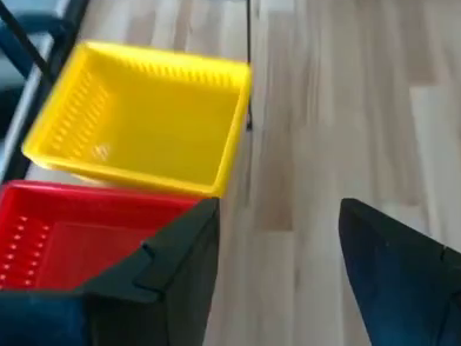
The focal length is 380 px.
<question>Is the gripper going to be short of the red basket near 65,230 even after moving 35 centimeters in the direction it points? True or false?</question>
<answer>False</answer>
<question>In 3D, how far are the fingertips from the yellow basket near 138,124?</question>
<answer>Approx. 28.8 centimeters</answer>
<question>To point the jaws dead-on at the red basket near 65,230, how much should they move horizontally and vertically in the gripper frame?</question>
<answer>17.7 centimeters to the left; 12.6 centimeters down</answer>
